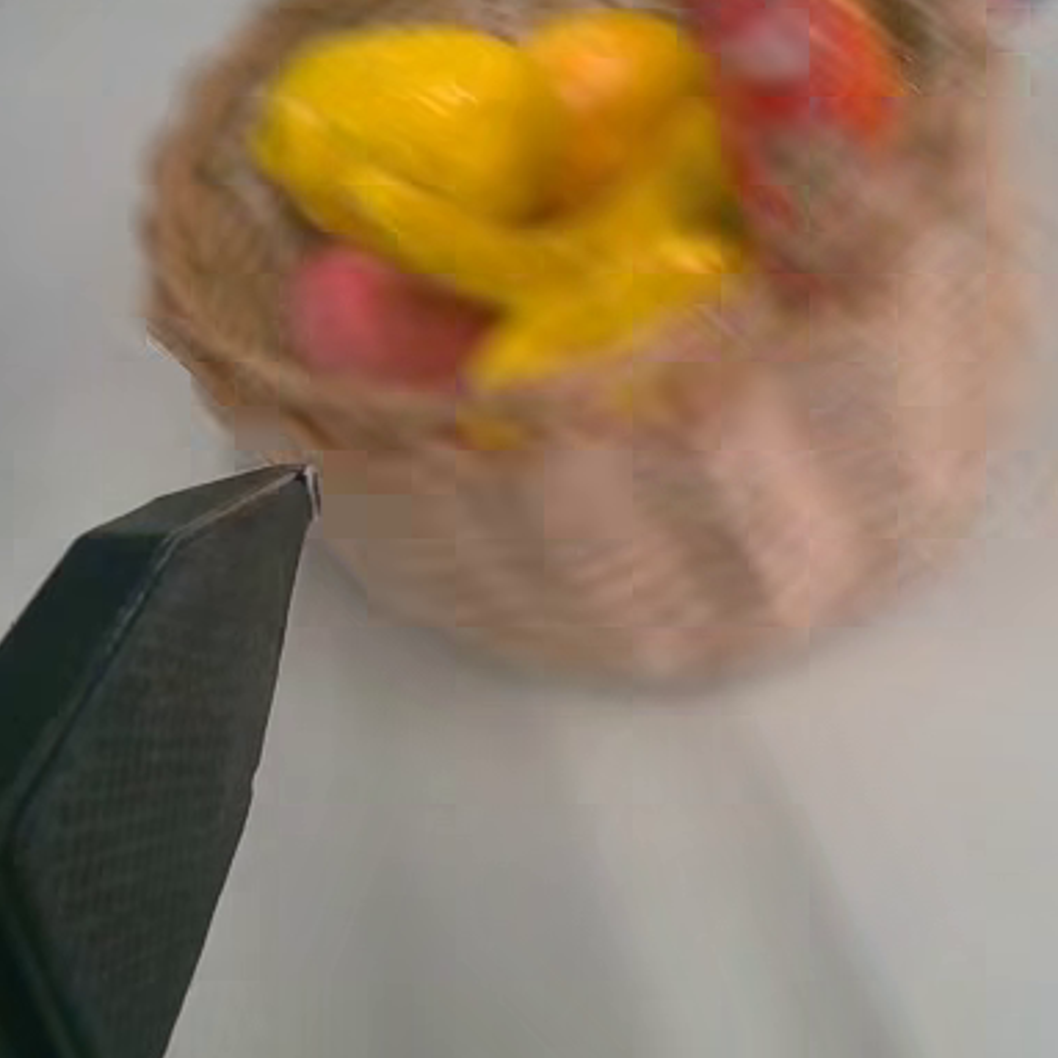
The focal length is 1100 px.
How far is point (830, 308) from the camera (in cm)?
17.0
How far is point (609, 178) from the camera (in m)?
0.283
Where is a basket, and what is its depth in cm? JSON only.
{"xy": [697, 531], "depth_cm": 20.6}
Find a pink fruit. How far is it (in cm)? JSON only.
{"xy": [377, 321], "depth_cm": 24.0}
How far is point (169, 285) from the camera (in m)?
0.215
